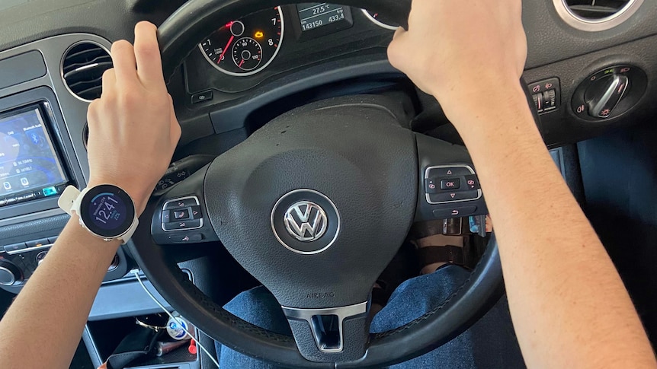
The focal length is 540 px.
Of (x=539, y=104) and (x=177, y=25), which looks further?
(x=539, y=104)

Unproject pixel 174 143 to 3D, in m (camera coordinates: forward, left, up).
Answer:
(0.66, 0.19, 0.05)

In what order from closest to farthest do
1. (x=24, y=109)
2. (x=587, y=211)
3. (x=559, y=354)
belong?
(x=559, y=354)
(x=24, y=109)
(x=587, y=211)

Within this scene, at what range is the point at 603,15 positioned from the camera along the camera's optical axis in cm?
67

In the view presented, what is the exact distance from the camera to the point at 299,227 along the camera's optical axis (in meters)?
0.60

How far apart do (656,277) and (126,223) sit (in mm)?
783

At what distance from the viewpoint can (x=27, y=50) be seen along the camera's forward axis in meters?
0.82

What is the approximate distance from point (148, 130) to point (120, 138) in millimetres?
32

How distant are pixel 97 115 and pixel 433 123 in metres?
0.44

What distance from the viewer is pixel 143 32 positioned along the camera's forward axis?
551 mm

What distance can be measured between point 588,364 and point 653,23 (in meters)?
0.47

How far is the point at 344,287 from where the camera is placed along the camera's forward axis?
614 millimetres

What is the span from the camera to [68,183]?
0.88 metres

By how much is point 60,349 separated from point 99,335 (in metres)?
0.61

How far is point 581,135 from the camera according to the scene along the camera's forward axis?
76 centimetres

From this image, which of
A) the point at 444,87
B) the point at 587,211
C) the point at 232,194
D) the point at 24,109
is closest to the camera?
the point at 444,87

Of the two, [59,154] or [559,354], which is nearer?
[559,354]

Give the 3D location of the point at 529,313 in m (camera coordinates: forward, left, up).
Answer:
(0.41, -0.15, -0.10)

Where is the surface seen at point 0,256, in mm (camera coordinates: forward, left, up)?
(950, 574, -127)

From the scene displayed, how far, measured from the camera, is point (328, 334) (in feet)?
2.16

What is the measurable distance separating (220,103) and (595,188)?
0.71 m

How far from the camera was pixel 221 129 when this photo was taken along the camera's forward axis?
828 mm

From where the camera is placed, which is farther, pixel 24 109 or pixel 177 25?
pixel 24 109
